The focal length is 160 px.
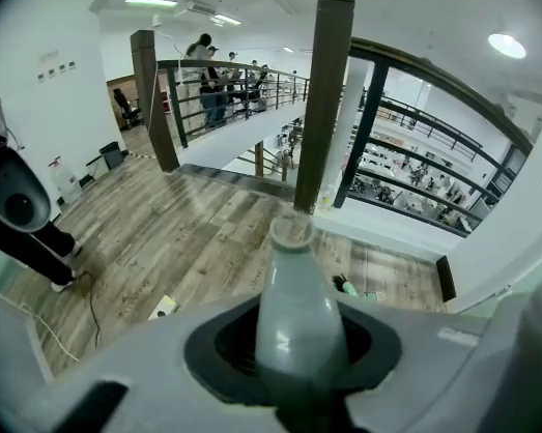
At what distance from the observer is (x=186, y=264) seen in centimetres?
82.7

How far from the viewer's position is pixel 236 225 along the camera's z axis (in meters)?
1.039

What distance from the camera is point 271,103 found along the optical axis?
141.69 inches

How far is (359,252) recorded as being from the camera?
0.896 m

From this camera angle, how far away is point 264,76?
9.053ft

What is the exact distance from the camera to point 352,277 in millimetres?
783

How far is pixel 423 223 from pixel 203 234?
1639 millimetres

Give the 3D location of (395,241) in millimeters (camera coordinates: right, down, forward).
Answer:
(822, 173, 851)

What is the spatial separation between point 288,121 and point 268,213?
4105 millimetres

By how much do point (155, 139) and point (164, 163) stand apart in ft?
0.862

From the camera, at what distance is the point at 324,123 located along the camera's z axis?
66.6 centimetres

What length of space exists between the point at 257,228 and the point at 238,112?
9.552 feet

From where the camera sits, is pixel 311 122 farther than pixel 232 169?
No

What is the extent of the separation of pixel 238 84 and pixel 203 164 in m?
1.803

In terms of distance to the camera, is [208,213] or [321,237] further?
[208,213]

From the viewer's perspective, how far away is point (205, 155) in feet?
6.208

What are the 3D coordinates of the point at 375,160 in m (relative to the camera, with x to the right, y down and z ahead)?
(3.913, -2.150, 4.949)

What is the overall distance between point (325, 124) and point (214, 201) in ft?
3.119

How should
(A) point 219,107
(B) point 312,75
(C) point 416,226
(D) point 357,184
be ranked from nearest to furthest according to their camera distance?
1. (B) point 312,75
2. (C) point 416,226
3. (A) point 219,107
4. (D) point 357,184

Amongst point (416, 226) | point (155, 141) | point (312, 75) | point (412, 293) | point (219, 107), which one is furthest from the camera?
point (219, 107)

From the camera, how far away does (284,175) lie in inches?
154.44

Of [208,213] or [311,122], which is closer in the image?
[311,122]

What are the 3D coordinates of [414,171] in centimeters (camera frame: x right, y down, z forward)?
(503.9, -161.6, 414.0)
